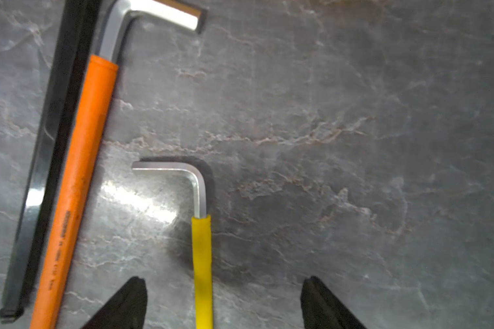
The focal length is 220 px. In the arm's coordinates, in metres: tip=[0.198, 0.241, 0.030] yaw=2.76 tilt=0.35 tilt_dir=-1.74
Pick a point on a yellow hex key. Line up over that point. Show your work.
Yellow hex key: pixel (202, 263)
Going straight down, the gripper lands at: (224, 267)
Offset right in the picture ≈ -0.010 m
Offset up in the picture ≈ 0.004 m
Picture right, in the arm's axes = (cos(yaw), sin(yaw)) = (cos(2.76), sin(2.76)) = (-0.928, 0.372)
Picture up, in the arm's axes = (-sin(yaw), cos(yaw)) = (-0.372, -0.928)
Move = offset right × picture right + offset up × picture up = -0.010 × (-0.928, 0.372) + 0.004 × (-0.372, -0.928) = (0.008, -0.007) m
Goal = tip + move = (0.198, 0.241) + (0.008, -0.007) = (0.206, 0.234) m
Length of the move = √(0.008² + (-0.007)²) = 0.011 m
Lined up to begin with (within 0.02 m)? 0.011 < 0.02, so yes
